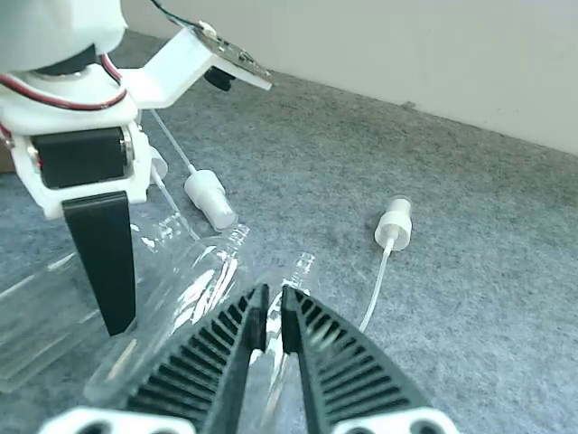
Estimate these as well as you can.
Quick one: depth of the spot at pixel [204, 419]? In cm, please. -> 7.7
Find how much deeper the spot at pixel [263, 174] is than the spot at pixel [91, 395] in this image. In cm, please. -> 13.0
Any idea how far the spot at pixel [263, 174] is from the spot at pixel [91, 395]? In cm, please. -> 18.4
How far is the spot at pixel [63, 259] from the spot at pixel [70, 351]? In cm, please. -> 5.9
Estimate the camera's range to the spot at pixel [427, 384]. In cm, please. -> 21.1
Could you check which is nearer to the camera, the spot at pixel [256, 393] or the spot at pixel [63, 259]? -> spot at pixel [256, 393]
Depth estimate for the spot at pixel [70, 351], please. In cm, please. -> 19.5
